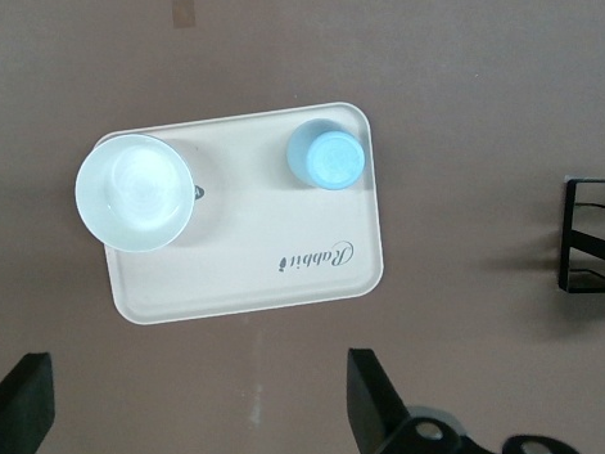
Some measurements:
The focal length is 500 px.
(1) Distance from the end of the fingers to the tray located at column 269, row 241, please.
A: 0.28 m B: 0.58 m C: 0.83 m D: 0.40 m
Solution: D
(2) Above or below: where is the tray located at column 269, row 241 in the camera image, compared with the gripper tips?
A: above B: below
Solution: A
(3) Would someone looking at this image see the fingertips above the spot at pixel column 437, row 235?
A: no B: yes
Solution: A
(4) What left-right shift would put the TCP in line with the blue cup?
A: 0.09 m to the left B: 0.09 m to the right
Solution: B
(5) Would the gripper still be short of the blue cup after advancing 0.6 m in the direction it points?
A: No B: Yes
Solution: A
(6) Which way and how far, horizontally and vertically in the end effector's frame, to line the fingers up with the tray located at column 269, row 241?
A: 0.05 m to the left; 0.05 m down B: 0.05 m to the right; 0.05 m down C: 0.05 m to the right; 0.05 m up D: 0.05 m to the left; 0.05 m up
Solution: B
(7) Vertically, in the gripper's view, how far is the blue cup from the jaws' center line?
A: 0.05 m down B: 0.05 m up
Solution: B
